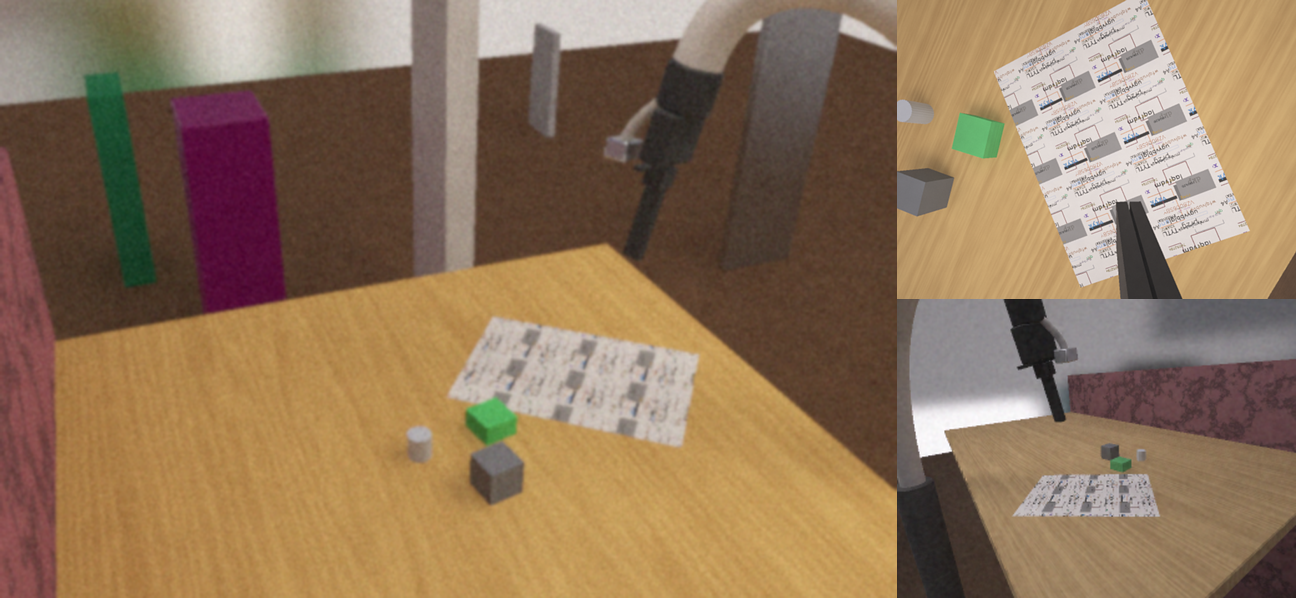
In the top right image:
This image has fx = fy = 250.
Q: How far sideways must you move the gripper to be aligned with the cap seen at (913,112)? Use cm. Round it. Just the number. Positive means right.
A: -25
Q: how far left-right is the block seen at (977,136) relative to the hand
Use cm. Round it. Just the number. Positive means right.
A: -16
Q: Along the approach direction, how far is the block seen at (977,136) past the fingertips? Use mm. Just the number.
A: 189
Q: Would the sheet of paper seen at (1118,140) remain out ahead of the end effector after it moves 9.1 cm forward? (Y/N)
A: Y
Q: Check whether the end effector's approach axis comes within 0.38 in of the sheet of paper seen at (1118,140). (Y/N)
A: N
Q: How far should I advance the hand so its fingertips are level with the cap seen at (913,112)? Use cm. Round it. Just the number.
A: 21
